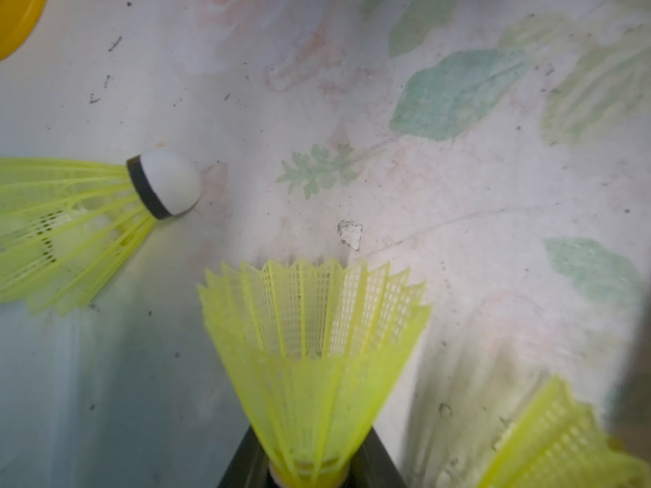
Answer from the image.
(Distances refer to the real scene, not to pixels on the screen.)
Measured point to point, point 583,225 and point 19,364 are 262 mm apart.
Point 436,20 has a depth from the camera of 118 mm.
When point 82,44 and point 353,151 are compared by distance to the camera, the closer is point 353,151.
Of point 491,285 and point 19,364, the one in front from the camera's view is point 491,285.
The camera is separated from point 228,101 by 129 mm.
